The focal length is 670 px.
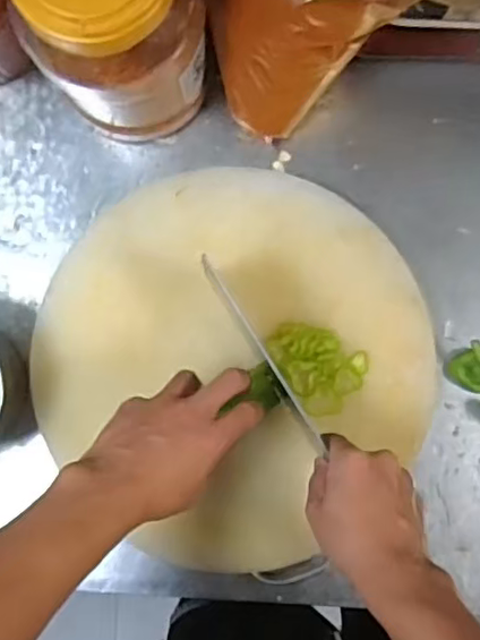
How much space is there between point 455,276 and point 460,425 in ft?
0.470

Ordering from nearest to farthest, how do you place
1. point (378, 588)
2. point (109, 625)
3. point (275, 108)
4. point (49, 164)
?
1. point (378, 588)
2. point (275, 108)
3. point (49, 164)
4. point (109, 625)

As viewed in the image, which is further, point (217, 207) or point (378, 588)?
point (217, 207)

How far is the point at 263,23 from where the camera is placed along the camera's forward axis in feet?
1.840

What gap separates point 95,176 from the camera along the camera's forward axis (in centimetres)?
67.4

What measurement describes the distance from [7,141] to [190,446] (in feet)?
1.273

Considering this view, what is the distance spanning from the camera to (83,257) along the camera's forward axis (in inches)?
24.68

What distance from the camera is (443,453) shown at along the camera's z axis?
633mm

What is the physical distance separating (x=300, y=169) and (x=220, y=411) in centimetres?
27.6

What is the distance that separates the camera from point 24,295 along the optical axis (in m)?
0.671

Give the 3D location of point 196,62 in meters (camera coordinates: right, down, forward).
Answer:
(-0.038, -0.223, 0.610)

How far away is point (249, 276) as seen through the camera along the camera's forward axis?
628 mm

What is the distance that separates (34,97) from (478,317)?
19.02 inches

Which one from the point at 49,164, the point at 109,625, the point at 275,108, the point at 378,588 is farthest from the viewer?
the point at 109,625

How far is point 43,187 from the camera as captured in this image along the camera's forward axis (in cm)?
67.8

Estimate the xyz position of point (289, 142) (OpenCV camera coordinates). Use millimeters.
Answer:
(47, -169, 664)

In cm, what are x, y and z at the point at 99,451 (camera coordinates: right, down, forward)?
(-9.8, 9.1, 46.1)

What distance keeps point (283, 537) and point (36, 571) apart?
0.288 m

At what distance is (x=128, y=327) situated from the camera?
0.628 meters

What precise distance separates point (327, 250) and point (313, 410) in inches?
5.80

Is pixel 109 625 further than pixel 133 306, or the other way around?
pixel 109 625

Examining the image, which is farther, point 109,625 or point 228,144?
point 109,625

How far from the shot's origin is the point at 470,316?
646mm
